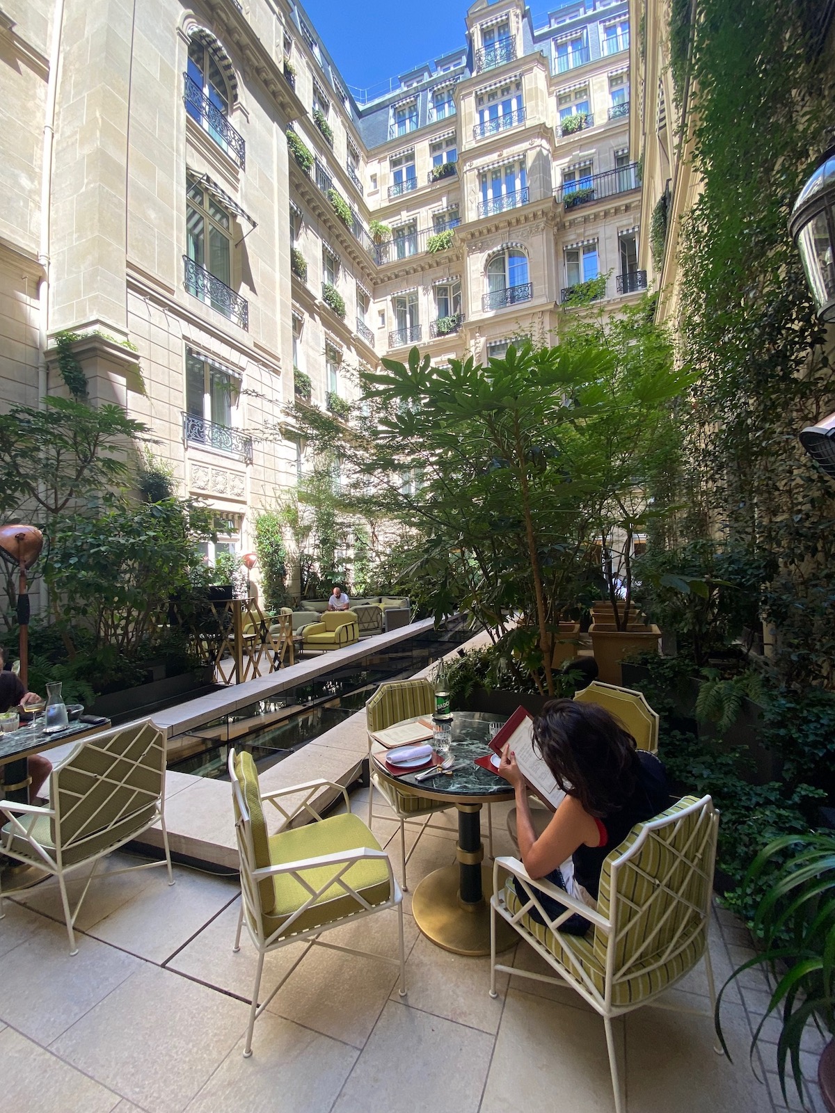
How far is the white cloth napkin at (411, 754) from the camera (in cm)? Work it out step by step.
Opposite edges: (385, 759), (431, 752)
True size ≈ 22.1 cm
Apparent size = √((431 - 385)² + (759 - 752)²) = 47 px
Focal length ≈ 460 px
Distance = focal length · true size / apparent size = 460 · 22.1 / 47 = 216.3 cm
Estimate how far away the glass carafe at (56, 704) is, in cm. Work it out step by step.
Opposite edges: (56, 682), (56, 732)
True size ≈ 28.6 cm
Apparent size = 732 - 682 = 50 px
Distance = focal length · true size / apparent size = 460 · 28.6 / 50 = 263.1 cm
